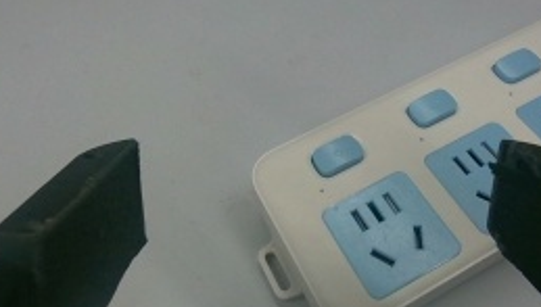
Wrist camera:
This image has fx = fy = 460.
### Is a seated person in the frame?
No.

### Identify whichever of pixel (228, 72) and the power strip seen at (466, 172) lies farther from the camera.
pixel (228, 72)

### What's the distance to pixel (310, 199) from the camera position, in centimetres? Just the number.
15.7

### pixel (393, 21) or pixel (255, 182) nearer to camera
pixel (255, 182)

